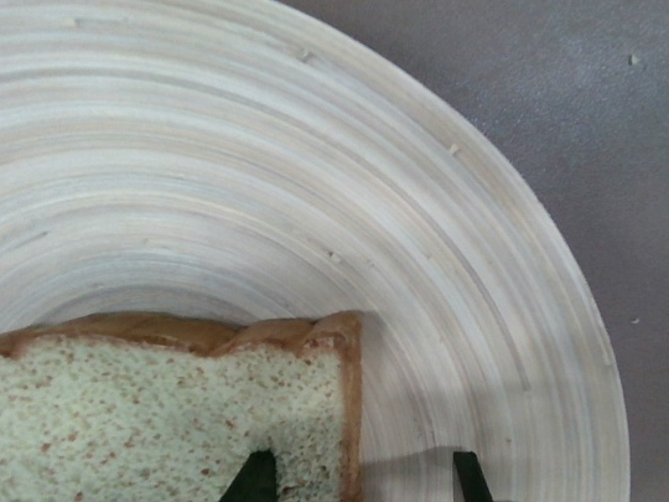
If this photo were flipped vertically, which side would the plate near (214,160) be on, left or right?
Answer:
left
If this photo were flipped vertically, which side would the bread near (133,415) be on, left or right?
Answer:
left
